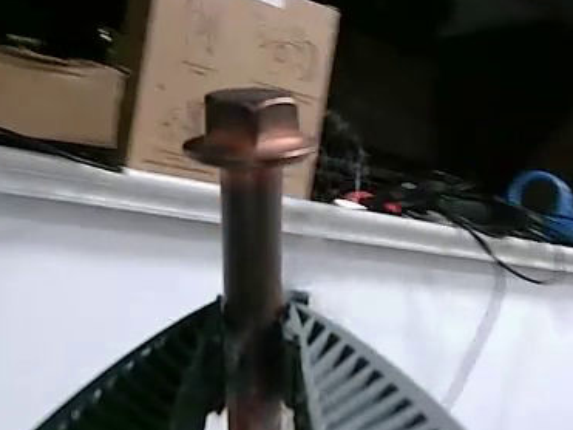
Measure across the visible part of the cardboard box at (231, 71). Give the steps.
Real size ~ 18.8 cm
Opposite edges: (120, 52), (327, 89)
Size in pixels = sqrt((327 - 120)**2 + (89 - 52)**2) = 210 px
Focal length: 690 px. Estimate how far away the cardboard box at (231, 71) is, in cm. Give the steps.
Distance = focal length * real size / size in pixels = 690 * 18.8 / 210 = 61.8 cm
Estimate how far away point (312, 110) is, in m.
0.633
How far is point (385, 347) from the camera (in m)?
0.676
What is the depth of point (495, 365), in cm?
77.7
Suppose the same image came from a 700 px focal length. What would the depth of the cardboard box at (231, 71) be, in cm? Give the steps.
Distance = focal length * real size / size in pixels = 700 * 18.8 / 210 = 62.7 cm
